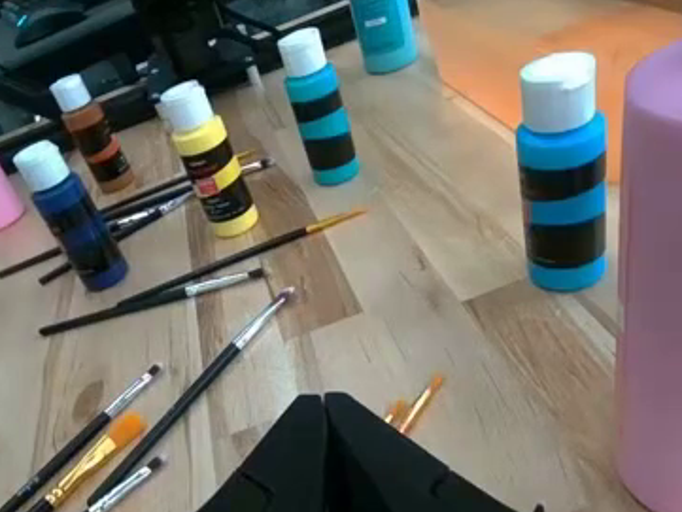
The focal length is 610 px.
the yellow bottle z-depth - 366 mm
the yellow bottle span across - 32 mm
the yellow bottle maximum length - 99 mm
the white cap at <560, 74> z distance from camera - 229 mm
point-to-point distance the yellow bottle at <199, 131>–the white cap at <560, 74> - 206 mm
